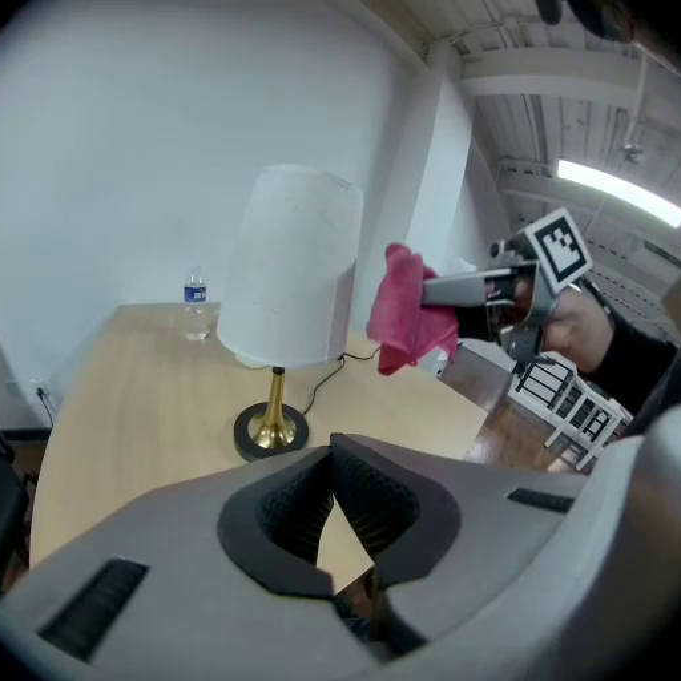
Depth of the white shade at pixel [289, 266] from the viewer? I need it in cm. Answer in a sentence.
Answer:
Seen from the camera, the white shade at pixel [289, 266] lies at a depth of 15.8 centimeters.
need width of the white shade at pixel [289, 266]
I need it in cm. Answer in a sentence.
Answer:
The white shade at pixel [289, 266] is approximately 11.3 centimeters in width.
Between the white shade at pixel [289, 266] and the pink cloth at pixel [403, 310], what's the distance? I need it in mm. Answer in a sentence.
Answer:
The Euclidean distance from the white shade at pixel [289, 266] to the pink cloth at pixel [403, 310] measures 105 millimeters.
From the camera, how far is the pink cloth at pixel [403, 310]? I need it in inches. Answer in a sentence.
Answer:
The camera is separated from the pink cloth at pixel [403, 310] by 6.6 inches.
